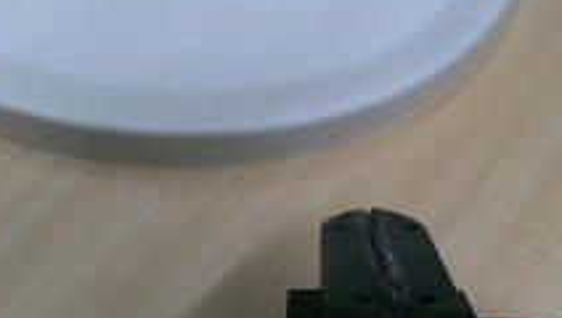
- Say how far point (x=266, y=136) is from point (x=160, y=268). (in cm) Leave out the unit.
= 3.6
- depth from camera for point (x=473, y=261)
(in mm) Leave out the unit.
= 127
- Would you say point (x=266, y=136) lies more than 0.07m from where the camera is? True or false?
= true
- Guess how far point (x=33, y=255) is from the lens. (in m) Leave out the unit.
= 0.115
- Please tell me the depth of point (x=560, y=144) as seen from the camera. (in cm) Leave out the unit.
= 14.8
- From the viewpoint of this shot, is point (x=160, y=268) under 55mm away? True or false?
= false
